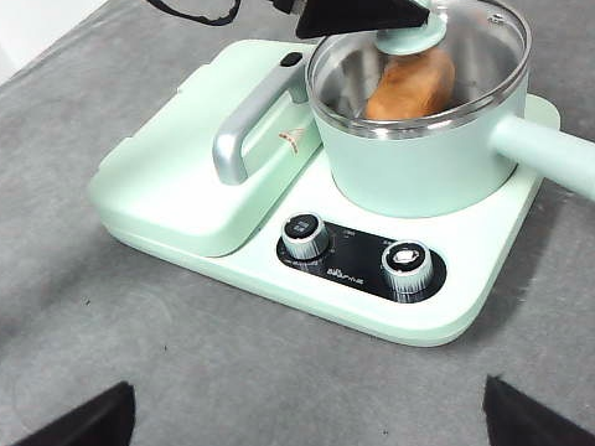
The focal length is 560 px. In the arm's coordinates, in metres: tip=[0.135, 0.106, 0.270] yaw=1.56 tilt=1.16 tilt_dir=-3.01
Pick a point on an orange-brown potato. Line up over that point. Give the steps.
Orange-brown potato: pixel (415, 86)
Where the gripper would land: below the image
Gap right in the image ≈ 0.044 m
Gap up in the image ≈ 0.304 m
Image right, in the arm's axes = (cos(yaw), sin(yaw)) = (cos(1.56), sin(1.56)) = (0.011, 1.000)
Image up, in the arm's axes = (-sin(yaw), cos(yaw)) = (-1.000, 0.011)
Move = gap right · image right + gap up · image up = 0.044 · (0.011, 1.000) + 0.304 · (-1.000, 0.011) = (-0.304, 0.047) m
New position = tip + move = (0.135, 0.106) + (-0.304, 0.047) = (-0.169, 0.153) m
Length of the move = √((-0.304)² + 0.047²) = 0.308 m
Lined up to begin with (within 0.02 m)? 0.308 ≥ 0.02, so no
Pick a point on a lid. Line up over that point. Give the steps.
Lid: pixel (487, 36)
Where the gripper would land: below the image
Gap right in the image ≈ 0.101 m
Gap up in the image ≈ 0.342 m
Image right, in the arm's axes = (cos(yaw), sin(yaw)) = (cos(1.56), sin(1.56)) = (0.011, 1.000)
Image up, in the arm's axes = (-sin(yaw), cos(yaw)) = (-1.000, 0.011)
Move = gap right · image right + gap up · image up = 0.101 · (0.011, 1.000) + 0.342 · (-1.000, 0.011) = (-0.341, 0.105) m
New position = tip + move = (0.135, 0.106) + (-0.341, 0.105) = (-0.206, 0.211) m
Length of the move = √((-0.341)² + 0.105²) = 0.357 m
Lined up to begin with (within 0.02 m)? 0.357 ≥ 0.02, so no
